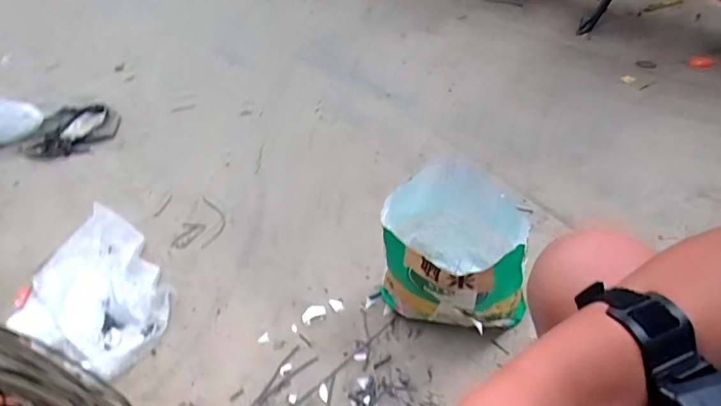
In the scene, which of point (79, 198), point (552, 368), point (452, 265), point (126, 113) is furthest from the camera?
point (126, 113)

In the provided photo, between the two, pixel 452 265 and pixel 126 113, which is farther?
pixel 126 113

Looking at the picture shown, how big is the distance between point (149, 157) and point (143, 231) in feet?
1.082

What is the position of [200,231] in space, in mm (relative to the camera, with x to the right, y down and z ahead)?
(-389, 69, 1232)

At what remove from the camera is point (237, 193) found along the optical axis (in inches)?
51.91

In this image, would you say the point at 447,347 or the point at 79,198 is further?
the point at 79,198

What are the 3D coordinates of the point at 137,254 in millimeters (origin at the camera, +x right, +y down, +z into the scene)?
(-520, 120, 1179)

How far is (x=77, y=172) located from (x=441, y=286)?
48.14 inches

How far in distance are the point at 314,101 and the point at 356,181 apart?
44.2 centimetres

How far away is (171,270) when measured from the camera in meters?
1.140

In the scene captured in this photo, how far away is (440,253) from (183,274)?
1.908ft

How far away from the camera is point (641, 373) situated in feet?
0.938

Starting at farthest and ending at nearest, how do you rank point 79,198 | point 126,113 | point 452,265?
point 126,113 > point 79,198 > point 452,265

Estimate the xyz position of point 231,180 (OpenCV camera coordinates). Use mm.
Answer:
(-344, -59, 1355)

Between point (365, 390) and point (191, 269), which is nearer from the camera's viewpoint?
point (365, 390)

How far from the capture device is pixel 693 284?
1.056ft

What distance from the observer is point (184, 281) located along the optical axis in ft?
3.736

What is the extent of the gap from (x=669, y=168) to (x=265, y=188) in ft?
3.267

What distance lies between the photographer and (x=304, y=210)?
4.047ft

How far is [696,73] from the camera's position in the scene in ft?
4.720

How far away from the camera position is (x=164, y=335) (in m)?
1.015

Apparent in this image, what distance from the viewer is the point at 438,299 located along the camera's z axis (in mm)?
803

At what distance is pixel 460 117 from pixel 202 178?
0.730 meters
